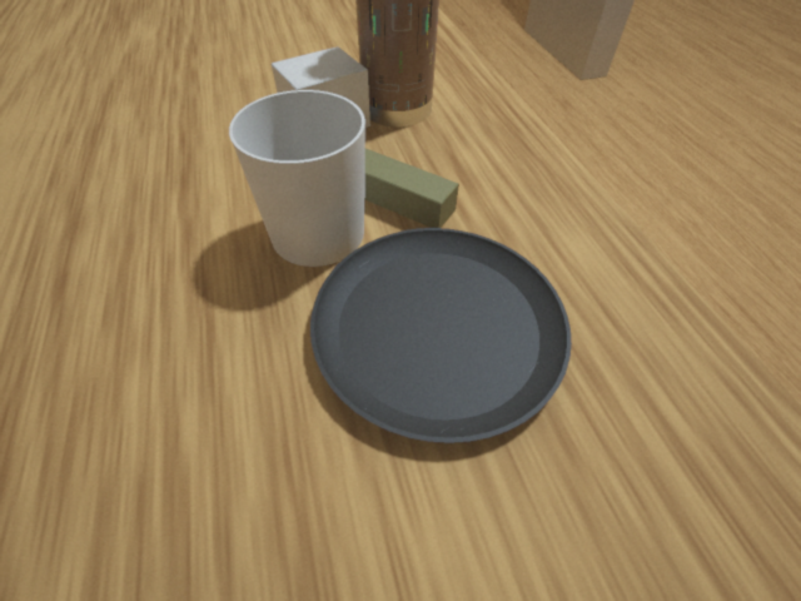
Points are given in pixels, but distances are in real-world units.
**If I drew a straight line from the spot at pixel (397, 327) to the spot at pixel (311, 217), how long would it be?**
0.083 meters

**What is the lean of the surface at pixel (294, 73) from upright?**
90 degrees

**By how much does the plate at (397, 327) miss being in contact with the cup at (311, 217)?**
0.008 meters

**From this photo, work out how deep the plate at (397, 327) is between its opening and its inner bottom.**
0.009 meters

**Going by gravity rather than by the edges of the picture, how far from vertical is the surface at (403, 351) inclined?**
90 degrees

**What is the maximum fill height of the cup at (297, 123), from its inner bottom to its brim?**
0.082 meters

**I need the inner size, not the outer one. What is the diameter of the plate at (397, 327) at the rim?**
0.146 meters

